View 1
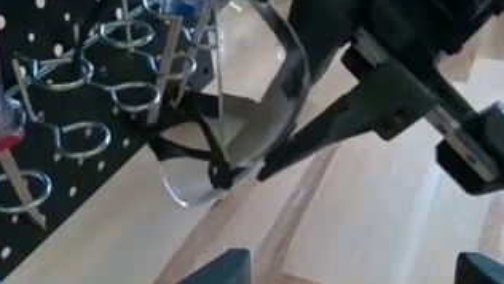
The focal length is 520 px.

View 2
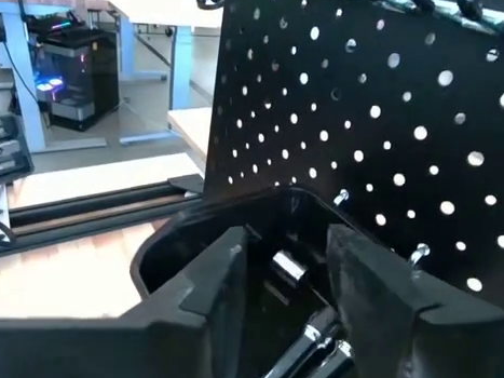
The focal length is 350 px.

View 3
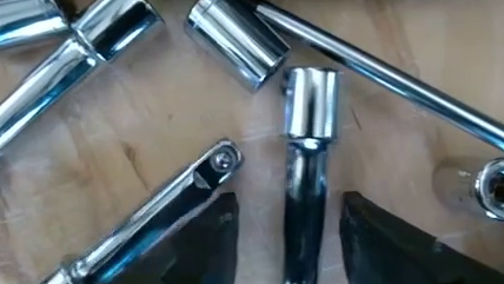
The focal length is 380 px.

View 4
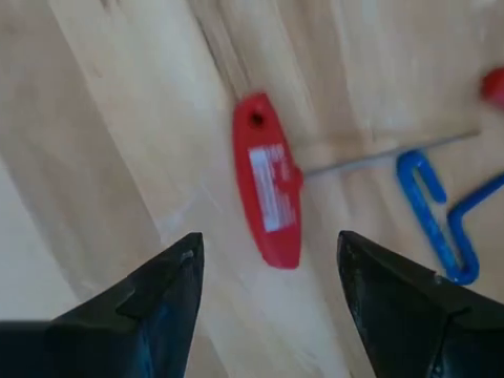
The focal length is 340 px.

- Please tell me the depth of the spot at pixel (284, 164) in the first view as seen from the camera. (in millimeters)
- I'd say 231 millimetres.
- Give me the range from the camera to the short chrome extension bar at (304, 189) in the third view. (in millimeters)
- That's 102 millimetres.
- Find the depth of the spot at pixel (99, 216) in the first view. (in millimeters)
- Looks like 341 millimetres.
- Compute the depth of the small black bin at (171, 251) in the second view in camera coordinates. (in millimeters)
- Somewhere near 168 millimetres.
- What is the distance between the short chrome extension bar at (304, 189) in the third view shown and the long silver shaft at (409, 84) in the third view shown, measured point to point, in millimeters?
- Around 40 millimetres, point to point.
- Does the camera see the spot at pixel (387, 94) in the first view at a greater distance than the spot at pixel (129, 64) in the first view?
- no
